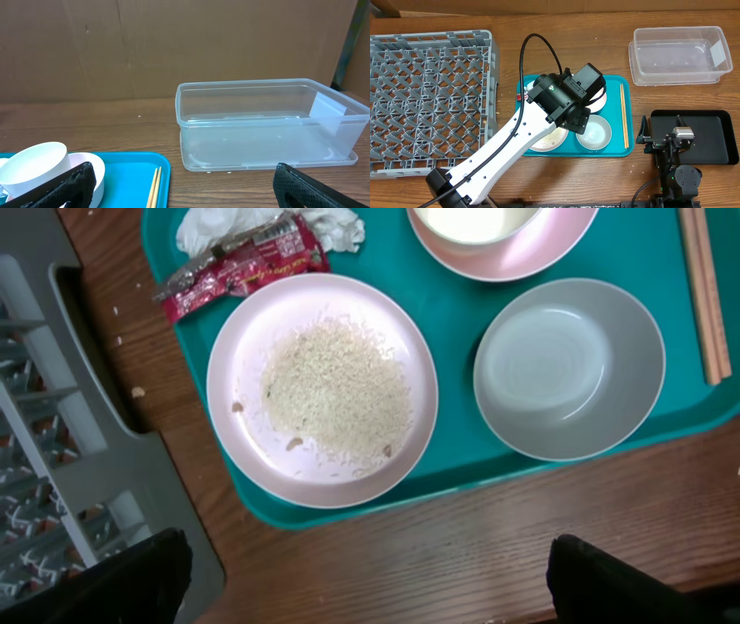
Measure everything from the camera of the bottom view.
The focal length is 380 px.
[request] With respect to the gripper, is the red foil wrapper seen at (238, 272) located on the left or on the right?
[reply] Confirmed: left.
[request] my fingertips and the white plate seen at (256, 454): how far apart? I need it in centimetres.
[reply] About 25.2 cm.
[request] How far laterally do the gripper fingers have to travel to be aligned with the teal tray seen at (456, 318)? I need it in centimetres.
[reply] 6.6 cm to the right or so.
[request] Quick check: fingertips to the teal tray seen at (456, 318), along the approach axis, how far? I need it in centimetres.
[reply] Close to 22.4 cm.
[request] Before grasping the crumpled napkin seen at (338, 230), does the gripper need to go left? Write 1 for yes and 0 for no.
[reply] 1
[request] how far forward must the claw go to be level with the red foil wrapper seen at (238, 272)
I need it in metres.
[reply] About 0.227 m.
